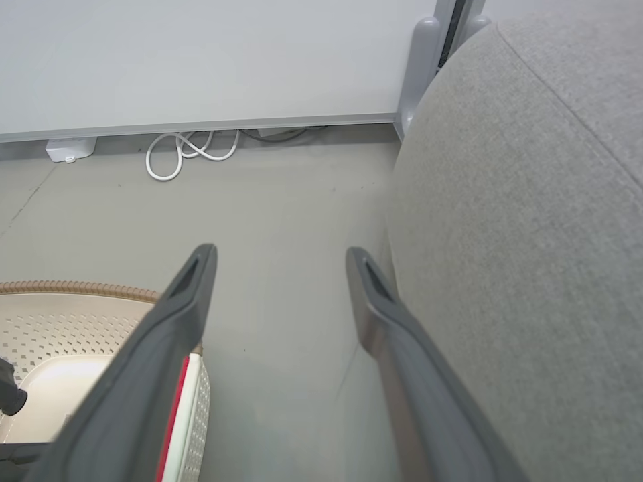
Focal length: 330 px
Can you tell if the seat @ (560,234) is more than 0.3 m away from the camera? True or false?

False.

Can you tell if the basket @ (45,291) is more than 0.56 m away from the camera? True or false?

False.

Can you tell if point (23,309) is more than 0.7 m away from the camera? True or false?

False.

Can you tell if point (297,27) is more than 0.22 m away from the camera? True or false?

True.

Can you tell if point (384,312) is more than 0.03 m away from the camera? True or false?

True.

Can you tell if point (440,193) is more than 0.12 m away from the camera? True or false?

True.

